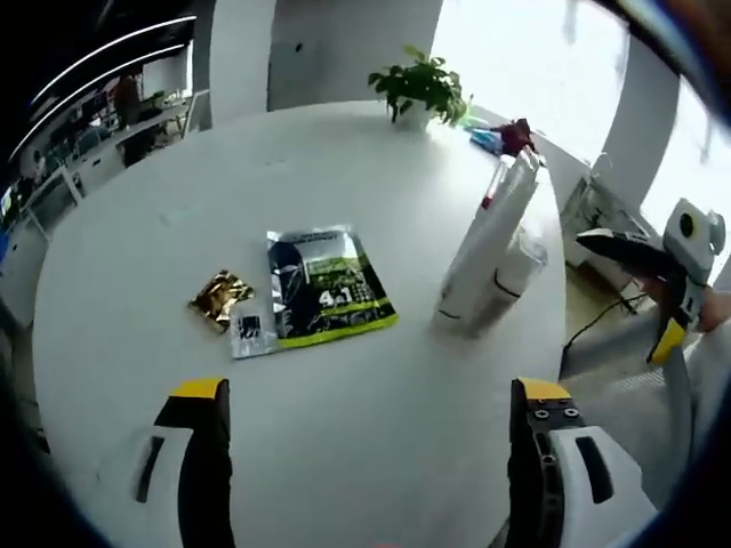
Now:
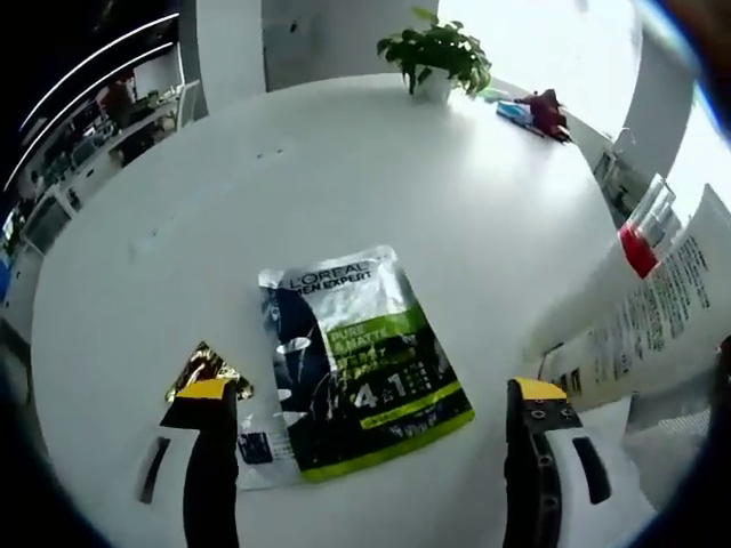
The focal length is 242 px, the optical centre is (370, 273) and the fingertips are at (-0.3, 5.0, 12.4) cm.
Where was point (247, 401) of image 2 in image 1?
[251, 299]
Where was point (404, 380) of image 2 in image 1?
[351, 292]
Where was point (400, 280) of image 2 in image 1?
[355, 241]
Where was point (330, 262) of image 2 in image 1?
[313, 229]
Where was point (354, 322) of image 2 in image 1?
[324, 259]
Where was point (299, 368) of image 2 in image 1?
[287, 281]
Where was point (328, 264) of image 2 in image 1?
[311, 230]
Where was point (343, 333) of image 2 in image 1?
[316, 265]
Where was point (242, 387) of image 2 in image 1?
[248, 292]
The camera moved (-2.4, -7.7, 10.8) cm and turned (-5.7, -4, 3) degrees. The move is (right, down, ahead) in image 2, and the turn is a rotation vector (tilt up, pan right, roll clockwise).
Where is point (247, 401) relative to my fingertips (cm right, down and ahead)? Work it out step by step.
In image 1: (251, 299)
Lens distortion: too large to triangulate
Estimated depth ≈ 13.2 cm
Right of the camera ≈ -8.4 cm
Down from the camera ≈ 8.7 cm
Offset = (right, down, depth) − fingertips = (-8.4, 8.7, 13.2) − (-0.3, 5.0, 12.4) = (-8.1, 3.7, 0.8) cm
Would the fingertips close on that exact spot? no
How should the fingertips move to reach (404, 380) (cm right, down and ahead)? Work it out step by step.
In image 1: (351, 292)
Lens distortion: too large to triangulate
Estimated depth ≈ 15.0 cm
Right of the camera ≈ 2.3 cm
Down from the camera ≈ 7.2 cm
Offset = (right, down, depth) − fingertips = (2.3, 7.2, 15.0) − (-0.3, 5.0, 12.4) = (2.6, 2.2, 2.6) cm
Would the fingertips close on that exact spot? no
